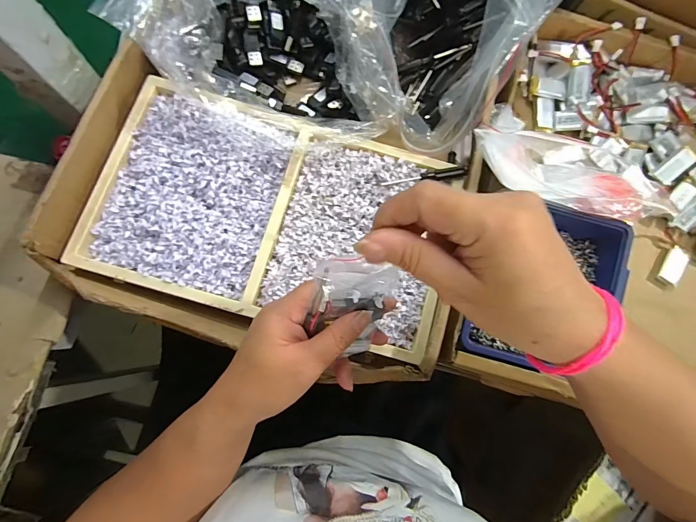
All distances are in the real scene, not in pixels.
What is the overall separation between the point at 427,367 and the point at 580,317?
0.15m

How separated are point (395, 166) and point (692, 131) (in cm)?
30.7

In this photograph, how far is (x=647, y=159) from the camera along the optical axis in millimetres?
384

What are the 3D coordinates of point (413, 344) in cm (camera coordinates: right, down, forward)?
(5.9, 7.5, 32.9)

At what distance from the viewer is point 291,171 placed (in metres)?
0.35

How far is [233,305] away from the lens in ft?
1.04

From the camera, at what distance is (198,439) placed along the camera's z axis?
9.21 inches

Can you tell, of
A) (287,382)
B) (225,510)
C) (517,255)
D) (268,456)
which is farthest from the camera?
(268,456)

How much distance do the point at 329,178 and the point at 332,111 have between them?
8.3cm

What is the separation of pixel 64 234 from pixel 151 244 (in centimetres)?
7.5

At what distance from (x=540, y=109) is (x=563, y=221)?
147 mm

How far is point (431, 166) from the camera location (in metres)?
0.36

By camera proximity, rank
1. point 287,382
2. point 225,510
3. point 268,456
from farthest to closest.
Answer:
point 268,456
point 225,510
point 287,382

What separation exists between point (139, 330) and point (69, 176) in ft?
2.90

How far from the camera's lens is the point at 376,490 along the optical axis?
0.27 metres

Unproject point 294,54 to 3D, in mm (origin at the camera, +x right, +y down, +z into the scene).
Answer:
(-56, -217, 384)

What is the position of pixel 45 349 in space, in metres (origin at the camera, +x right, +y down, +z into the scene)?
(-0.274, 0.080, 0.331)

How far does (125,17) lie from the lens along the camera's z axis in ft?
1.07

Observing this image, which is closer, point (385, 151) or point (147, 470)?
point (147, 470)

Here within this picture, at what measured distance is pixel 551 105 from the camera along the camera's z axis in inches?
15.63

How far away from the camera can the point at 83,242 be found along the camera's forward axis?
32.2cm

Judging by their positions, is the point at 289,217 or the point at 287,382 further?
the point at 289,217

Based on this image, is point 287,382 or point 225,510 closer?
point 287,382
